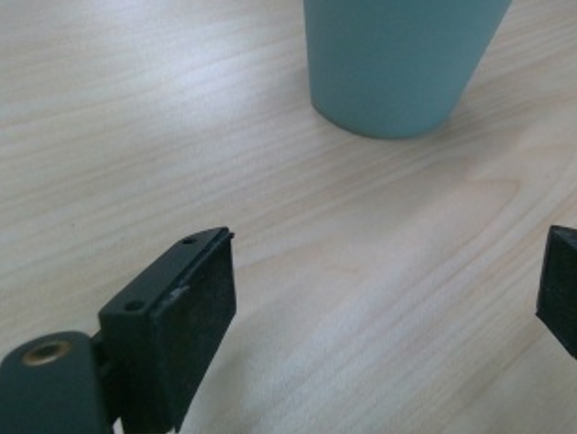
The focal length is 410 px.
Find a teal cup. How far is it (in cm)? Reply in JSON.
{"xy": [395, 51], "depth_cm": 13.7}
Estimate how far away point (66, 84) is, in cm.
17.2
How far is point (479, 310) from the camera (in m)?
0.135
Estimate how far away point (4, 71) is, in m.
0.172
